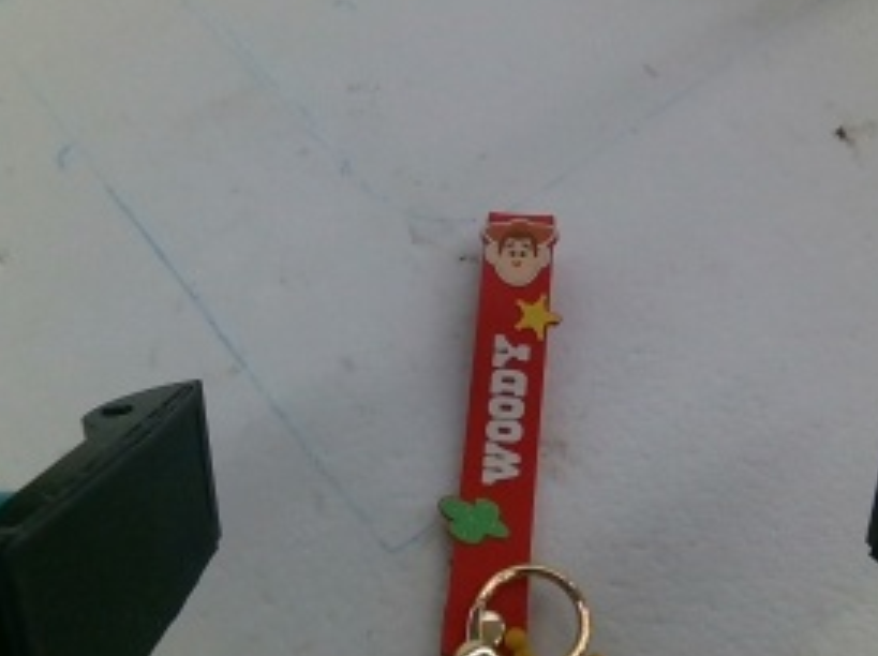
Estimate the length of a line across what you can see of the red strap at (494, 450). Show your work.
Real size ≈ 8.6 cm
Endpoints: (478, 589), (523, 216)
Size in pixels = sqrt((523 - 478)^2 + (589 - 216)^2) = 376 px
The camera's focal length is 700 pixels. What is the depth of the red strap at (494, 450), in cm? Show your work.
Depth = focal length * real size / size in pixels = 700 * 8.6 / 376 = 16.0 cm
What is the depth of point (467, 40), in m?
0.211
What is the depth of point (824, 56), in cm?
21.0
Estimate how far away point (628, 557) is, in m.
0.153
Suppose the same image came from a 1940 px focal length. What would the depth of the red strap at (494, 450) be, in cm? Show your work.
Depth = focal length * real size / size in pixels = 1940 * 8.6 / 376 = 44.4 cm
